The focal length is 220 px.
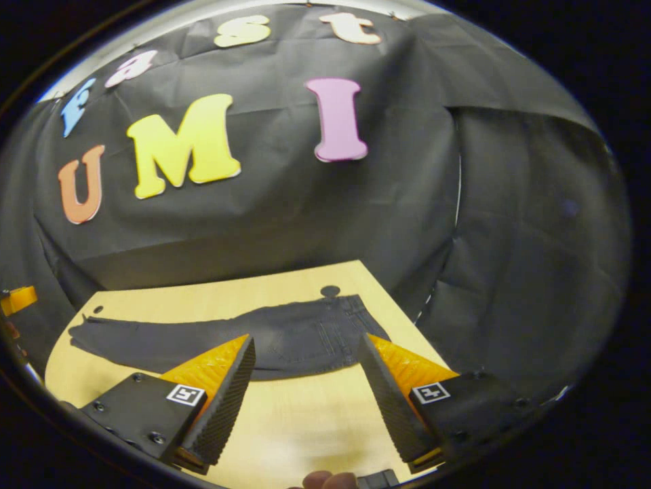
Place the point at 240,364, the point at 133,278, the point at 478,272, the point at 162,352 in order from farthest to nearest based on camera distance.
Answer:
the point at 478,272 → the point at 133,278 → the point at 162,352 → the point at 240,364

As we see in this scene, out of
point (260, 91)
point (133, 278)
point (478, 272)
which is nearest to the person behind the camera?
point (260, 91)

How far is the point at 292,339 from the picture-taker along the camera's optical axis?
14.74 inches

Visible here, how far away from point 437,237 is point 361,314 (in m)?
0.503

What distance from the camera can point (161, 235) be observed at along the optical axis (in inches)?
20.29

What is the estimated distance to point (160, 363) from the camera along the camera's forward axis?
0.281 metres

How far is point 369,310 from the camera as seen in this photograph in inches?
18.61

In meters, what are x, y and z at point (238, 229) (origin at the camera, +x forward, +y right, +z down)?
(0.580, -0.247, -0.048)

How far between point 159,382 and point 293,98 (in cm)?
68.0

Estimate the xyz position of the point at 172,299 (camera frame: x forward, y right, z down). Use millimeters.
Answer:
(541, -480, 196)

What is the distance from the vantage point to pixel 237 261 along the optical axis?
63.0 centimetres

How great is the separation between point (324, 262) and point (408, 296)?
0.428 m

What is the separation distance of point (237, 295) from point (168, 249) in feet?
0.916

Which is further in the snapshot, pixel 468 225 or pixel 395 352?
pixel 468 225

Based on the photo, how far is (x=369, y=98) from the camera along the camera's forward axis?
0.518 meters

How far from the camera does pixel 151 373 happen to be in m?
0.250

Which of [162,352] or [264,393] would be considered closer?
[264,393]

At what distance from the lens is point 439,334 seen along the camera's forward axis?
0.858 meters

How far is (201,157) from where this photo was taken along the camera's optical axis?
18.51 inches

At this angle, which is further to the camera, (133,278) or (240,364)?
(133,278)

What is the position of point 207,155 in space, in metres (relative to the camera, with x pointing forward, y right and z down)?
(0.472, -0.309, -0.276)

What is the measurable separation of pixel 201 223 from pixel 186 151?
243 millimetres

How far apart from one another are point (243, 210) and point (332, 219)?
265 mm
